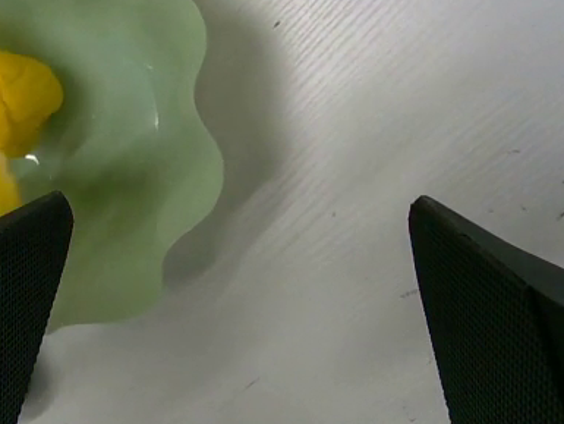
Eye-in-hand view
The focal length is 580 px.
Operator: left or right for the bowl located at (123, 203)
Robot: Left.
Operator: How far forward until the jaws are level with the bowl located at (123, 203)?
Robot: Around 110 mm.
